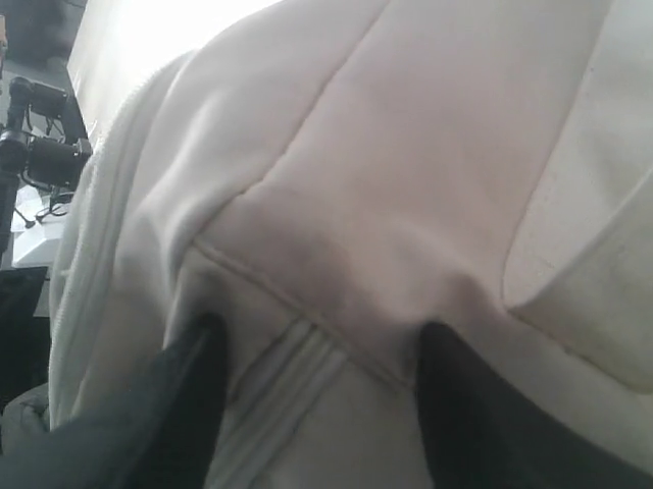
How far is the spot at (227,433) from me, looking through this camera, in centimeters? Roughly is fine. 11 cm
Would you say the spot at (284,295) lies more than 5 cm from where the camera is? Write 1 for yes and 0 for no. 1
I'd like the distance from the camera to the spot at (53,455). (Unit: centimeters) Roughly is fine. 6 cm
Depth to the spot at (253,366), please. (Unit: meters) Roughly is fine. 0.11 m
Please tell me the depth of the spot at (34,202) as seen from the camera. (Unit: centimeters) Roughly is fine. 112 cm
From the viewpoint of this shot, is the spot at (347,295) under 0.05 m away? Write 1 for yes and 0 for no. 0
